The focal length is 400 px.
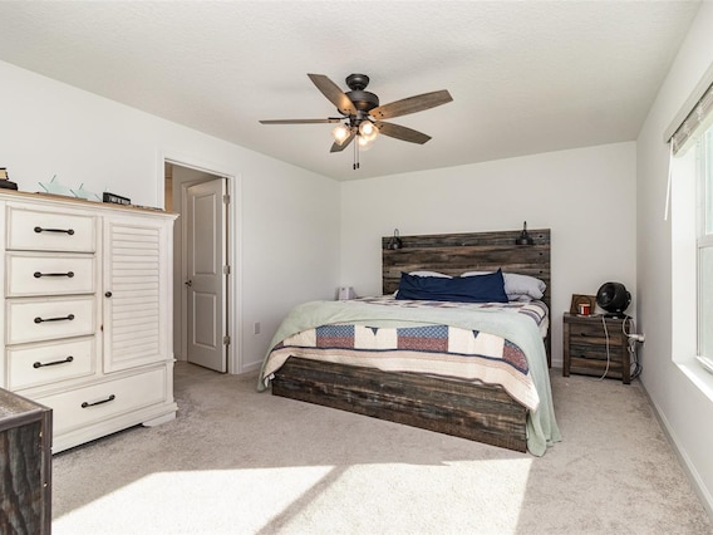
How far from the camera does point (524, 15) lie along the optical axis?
1965 mm

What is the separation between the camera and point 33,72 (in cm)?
262

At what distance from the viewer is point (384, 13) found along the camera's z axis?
1.96 m

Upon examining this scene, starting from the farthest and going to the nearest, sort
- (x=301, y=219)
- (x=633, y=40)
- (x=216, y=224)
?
1. (x=301, y=219)
2. (x=216, y=224)
3. (x=633, y=40)

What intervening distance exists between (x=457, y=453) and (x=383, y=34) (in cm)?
236

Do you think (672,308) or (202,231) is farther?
(202,231)

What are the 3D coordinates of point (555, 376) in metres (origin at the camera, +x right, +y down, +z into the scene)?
(1.94, 1.06, 3.83)

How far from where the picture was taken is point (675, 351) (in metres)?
2.30

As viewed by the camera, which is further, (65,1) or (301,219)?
(301,219)

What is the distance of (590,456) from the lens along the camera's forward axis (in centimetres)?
219

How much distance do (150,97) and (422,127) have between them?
218 cm

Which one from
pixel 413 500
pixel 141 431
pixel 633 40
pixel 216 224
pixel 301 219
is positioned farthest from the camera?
pixel 301 219

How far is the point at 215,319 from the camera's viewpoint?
13.8 ft

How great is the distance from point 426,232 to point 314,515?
378 centimetres

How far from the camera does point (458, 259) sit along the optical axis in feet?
15.4

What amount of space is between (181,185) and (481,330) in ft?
12.5

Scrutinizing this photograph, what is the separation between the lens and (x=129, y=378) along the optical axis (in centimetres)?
261

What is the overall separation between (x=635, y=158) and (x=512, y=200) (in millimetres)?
1195

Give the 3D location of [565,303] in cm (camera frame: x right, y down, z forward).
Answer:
(224, 38, 421)

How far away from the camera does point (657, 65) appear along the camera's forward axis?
7.91 feet

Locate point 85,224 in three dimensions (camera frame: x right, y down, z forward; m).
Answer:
(-1.59, -0.26, 2.39)

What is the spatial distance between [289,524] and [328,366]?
1.41m

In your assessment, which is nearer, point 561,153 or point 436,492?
point 436,492
